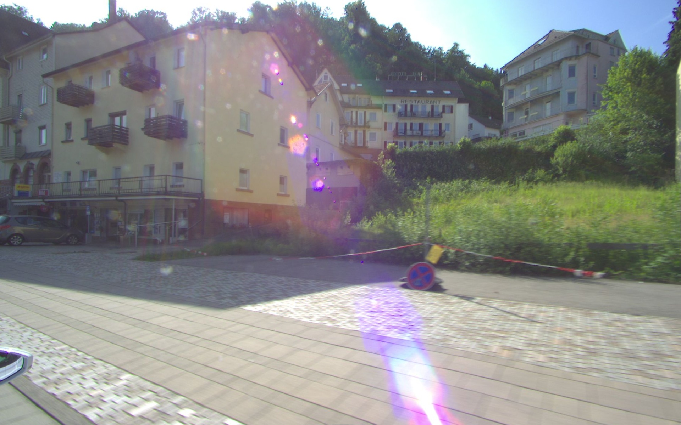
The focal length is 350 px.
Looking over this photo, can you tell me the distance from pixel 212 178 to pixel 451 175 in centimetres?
2555

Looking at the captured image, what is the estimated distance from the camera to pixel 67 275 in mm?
9058

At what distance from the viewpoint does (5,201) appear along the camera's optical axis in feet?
89.2

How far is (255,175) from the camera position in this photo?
960 inches

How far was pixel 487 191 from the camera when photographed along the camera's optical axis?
30458mm

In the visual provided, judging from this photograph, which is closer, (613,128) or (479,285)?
(479,285)

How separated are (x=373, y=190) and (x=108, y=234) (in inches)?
819

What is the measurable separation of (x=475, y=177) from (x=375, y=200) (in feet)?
48.4

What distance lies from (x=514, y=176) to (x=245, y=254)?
2930cm

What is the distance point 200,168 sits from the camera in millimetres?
20661

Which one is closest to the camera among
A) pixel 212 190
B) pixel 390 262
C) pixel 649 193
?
pixel 390 262

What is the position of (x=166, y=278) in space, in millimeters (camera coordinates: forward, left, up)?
(8363, 4188, -1386)

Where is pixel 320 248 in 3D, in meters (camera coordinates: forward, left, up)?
(14.08, 0.84, -1.17)

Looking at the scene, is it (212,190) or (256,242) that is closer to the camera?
(256,242)

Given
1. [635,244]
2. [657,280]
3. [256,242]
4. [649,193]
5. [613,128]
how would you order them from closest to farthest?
[657,280]
[635,244]
[256,242]
[649,193]
[613,128]

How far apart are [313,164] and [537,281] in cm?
2961

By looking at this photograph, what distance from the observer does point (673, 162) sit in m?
31.3

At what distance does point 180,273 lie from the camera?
9058 mm

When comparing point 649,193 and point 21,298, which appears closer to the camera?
point 21,298

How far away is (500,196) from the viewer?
26.6 m

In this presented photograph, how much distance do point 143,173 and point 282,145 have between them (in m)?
9.78

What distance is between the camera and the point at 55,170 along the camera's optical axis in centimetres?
2813

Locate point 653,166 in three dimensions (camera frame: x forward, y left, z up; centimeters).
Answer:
(2811, -2523, 411)
